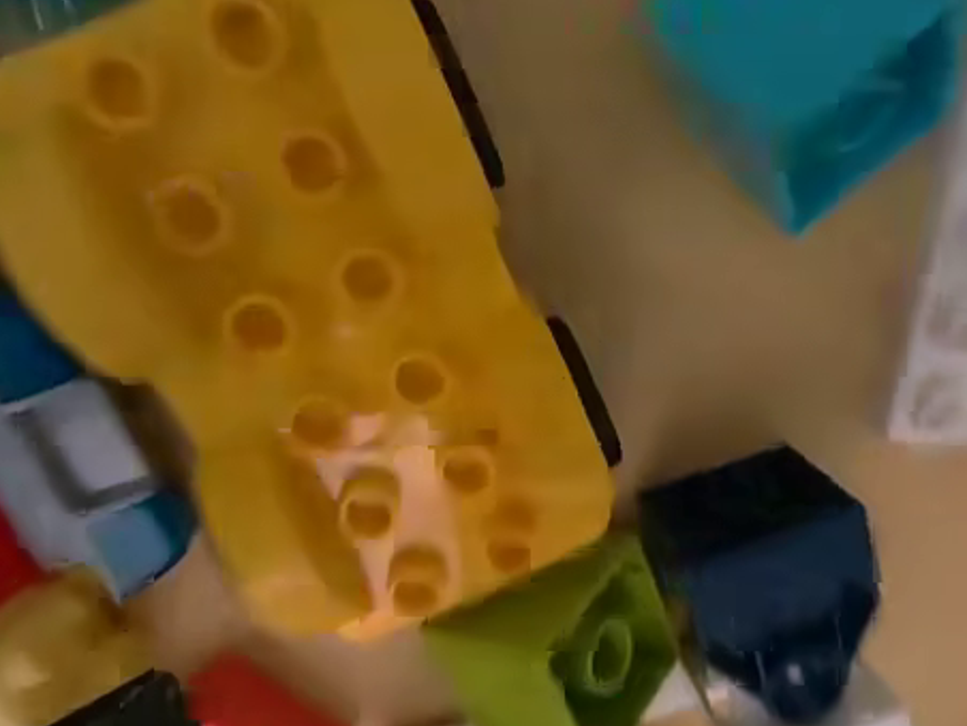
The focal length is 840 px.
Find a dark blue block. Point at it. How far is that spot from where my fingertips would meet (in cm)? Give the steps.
Where the fingertips would meet: at (587, 723), depth ≈ 9.5 cm
Dark blue block: at (762, 566), depth ≈ 14.0 cm
Forward = object depth - fingertip depth = 14.0 - 9.5 = 4.5 cm
Right of the fingertips ≈ 3.0 cm
Down from the fingertips ≈ -1.0 cm
Total distance = √(forward² + right² + down²) = √(4.5² + 3.0² + (-1.0)²) = 5.5 cm
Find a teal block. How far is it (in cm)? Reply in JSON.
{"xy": [818, 48], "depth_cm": 11.9}
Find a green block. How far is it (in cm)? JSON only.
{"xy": [570, 658], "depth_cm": 14.7}
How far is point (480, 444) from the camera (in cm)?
12.8
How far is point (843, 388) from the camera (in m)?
0.167
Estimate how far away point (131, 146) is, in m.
0.102
